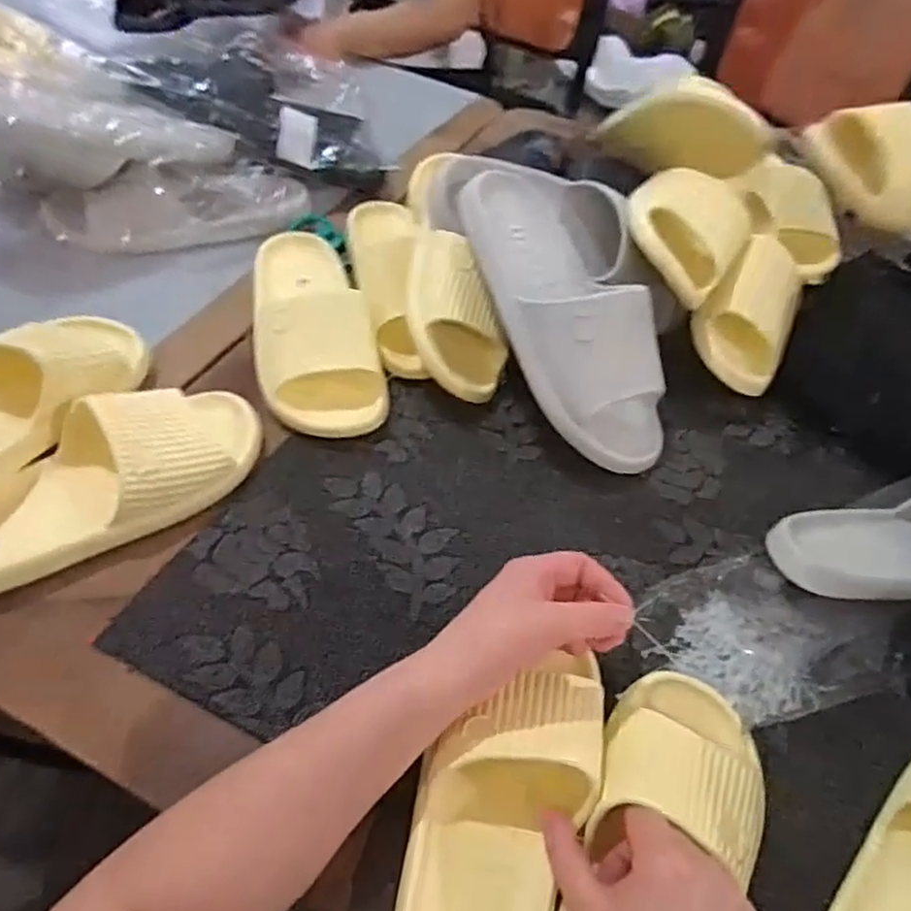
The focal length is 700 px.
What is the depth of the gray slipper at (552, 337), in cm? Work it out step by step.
Edge pixels: (505, 168), (634, 475)
True span across the view ≈ 28.0 cm
Apparent span = sqrt((634 - 505)^2 + (475 - 168)^2) = 333 px
Depth = focal length * true span / apparent span = 700 * 28.0 / 333 = 58.9 cm
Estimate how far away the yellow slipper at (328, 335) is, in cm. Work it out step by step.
Edge pixels: (283, 232), (336, 439)
True span across the view ≈ 19.0 cm
Apparent span = sqrt((336 - 283)^2 + (439 - 232)^2) = 214 px
Depth = focal length * true span / apparent span = 700 * 19.0 / 214 = 62.1 cm
